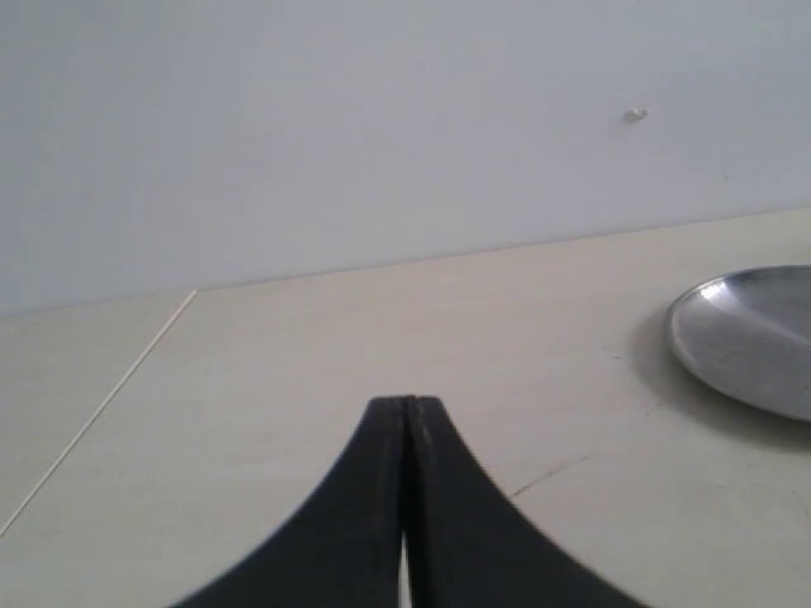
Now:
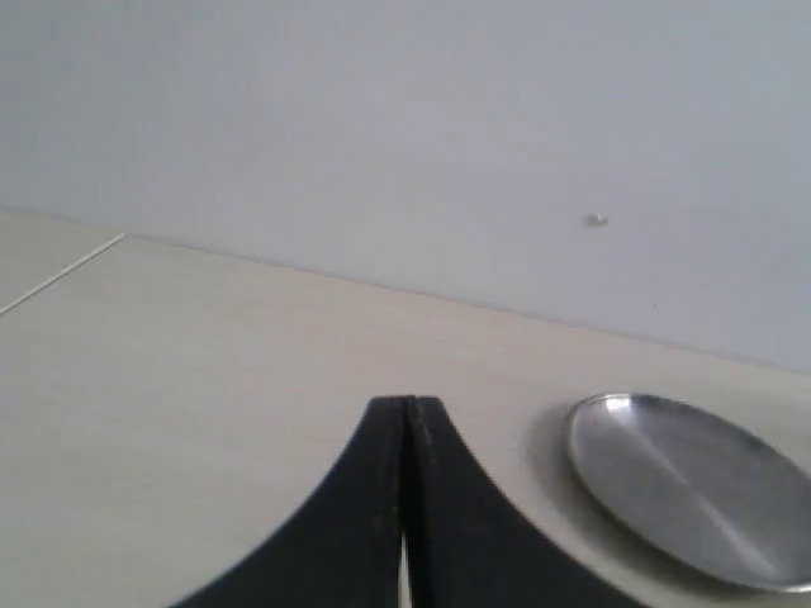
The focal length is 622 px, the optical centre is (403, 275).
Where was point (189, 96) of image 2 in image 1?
[205, 144]
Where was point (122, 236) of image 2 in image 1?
[195, 293]
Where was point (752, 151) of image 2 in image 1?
out of view
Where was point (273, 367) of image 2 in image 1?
[361, 366]
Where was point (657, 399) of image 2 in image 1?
[755, 272]
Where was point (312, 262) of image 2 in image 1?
[370, 257]
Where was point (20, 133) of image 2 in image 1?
[77, 232]
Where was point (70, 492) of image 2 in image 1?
[211, 532]
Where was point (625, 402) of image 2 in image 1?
[721, 286]
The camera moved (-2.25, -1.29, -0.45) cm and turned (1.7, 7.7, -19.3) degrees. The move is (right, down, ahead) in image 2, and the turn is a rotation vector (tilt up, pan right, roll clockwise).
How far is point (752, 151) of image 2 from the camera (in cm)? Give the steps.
Match in image 1: out of view, so can't triangulate
Estimated depth ≈ 61.6 cm
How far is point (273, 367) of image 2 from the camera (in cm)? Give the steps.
Match in image 1: (361, 366)
Lens distortion: small
Without the rotation = (361, 366) rotated by (-1.7, -7.7, 19.3) degrees = (245, 353)
Disparity in x = 245 − 273 = -28 px
Pixels from centre = 245 − 403 = -158 px
Depth = (focal length × move right − pixels from centre × move ahead) / disparity = (622 × (-2.25) − (-158) × (-0.45)) / (-28) = (-1399.5 − 71.1) / (-28) = -1470.6 / (-28) = 52.5 cm
